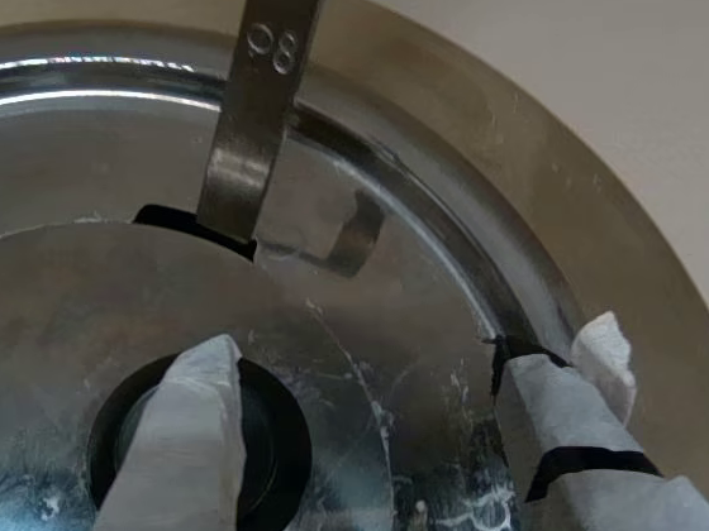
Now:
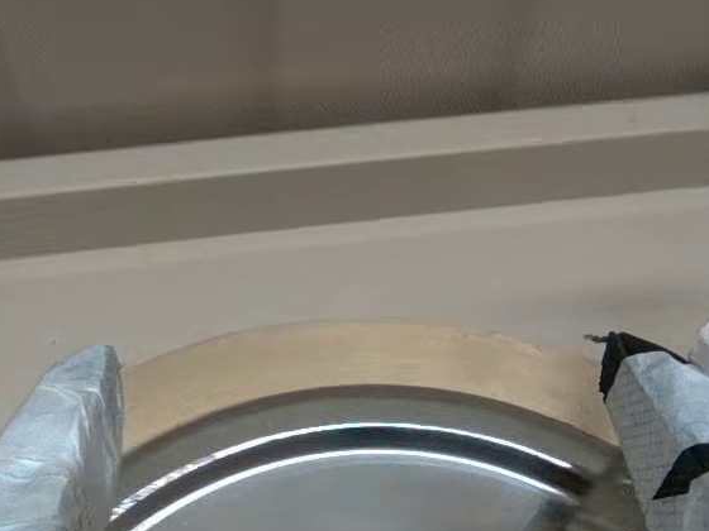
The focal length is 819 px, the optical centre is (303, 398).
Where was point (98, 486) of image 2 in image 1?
on the gripper
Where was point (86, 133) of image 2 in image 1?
out of view
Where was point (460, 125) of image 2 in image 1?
out of view
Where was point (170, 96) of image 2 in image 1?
out of view
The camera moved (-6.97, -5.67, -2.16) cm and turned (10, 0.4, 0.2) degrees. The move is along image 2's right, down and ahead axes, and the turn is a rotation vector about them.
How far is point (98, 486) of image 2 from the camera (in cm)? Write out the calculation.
In image 1: it moves with the camera, so can't triangulate
Estimated depth ≈ 10.4 cm
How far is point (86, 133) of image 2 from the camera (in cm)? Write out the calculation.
In image 1: out of view, so can't triangulate
Estimated depth ≈ 26.3 cm
